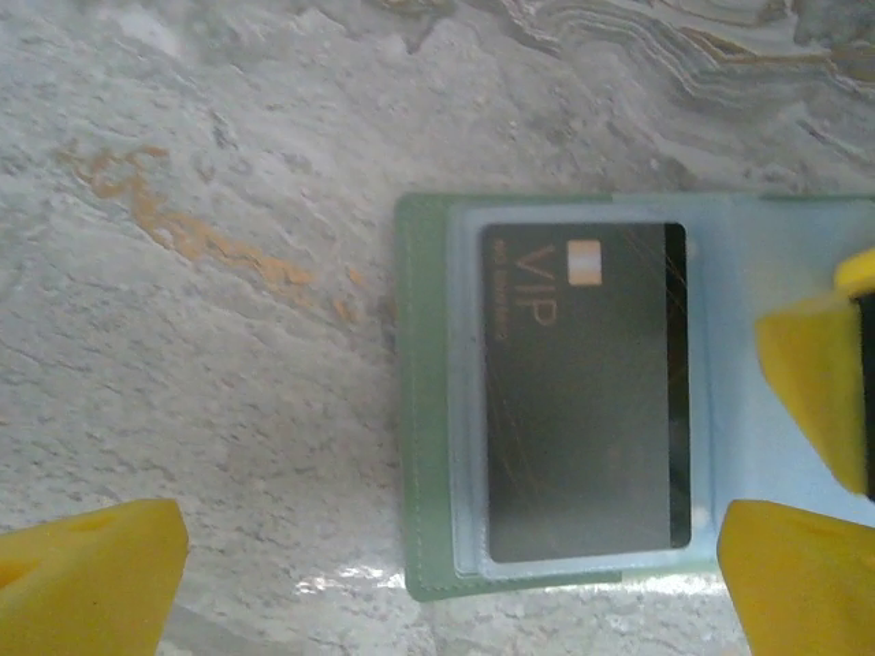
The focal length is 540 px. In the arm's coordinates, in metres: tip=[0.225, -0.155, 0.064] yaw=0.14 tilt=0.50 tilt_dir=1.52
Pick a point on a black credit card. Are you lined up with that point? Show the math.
Black credit card: pixel (581, 397)
Spot straight below the gripper: (432, 468)
Gap right in the picture ≈ 0.036 m
Gap up in the picture ≈ 0.019 m
Picture right, in the arm's axes = (cos(yaw), sin(yaw)) = (cos(0.14), sin(0.14)) = (0.990, 0.140)
Picture up, in the arm's axes = (-sin(yaw), cos(yaw)) = (-0.140, 0.990)
Move = gap right × picture right + gap up × picture up = 0.036 × (0.990, 0.140) + 0.019 × (-0.140, 0.990) = (0.033, 0.024) m
Target = tip + move = (0.225, -0.155) + (0.033, 0.024) = (0.258, -0.131) m
Length of the move = √(0.033² + 0.024²) = 0.041 m
Lined up (within 0.02 m)? 0.041 ≥ 0.02, so no
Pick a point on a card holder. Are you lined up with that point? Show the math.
Card holder: pixel (421, 412)
Spot straight below the gripper: (432, 468)
Gap right in the picture ≈ -0.003 m
Gap up in the picture ≈ 0.015 m
Picture right, in the arm's axes = (cos(yaw), sin(yaw)) = (cos(0.14), sin(0.14)) = (0.990, 0.140)
Picture up, in the arm's axes = (-sin(yaw), cos(yaw)) = (-0.140, 0.990)
Move = gap right × picture right + gap up × picture up = -0.003 × (0.990, 0.140) + 0.015 × (-0.140, 0.990) = (-0.005, 0.014) m
Target = tip + move = (0.225, -0.155) + (-0.005, 0.014) = (0.220, -0.141) m
Length of the move = √((-0.005)² + 0.014²) = 0.015 m
Lined up (within 0.02 m)? 0.015 < 0.02, so yes
